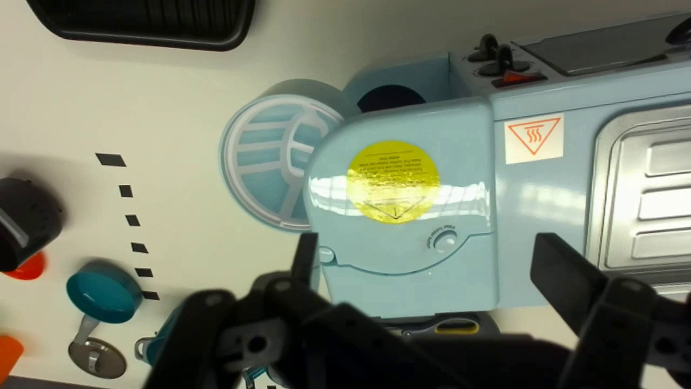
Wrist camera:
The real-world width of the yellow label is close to 65 mm.
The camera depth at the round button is 292 mm.
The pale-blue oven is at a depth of 290 mm.
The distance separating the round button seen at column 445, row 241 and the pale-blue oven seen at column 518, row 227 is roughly 54 mm.
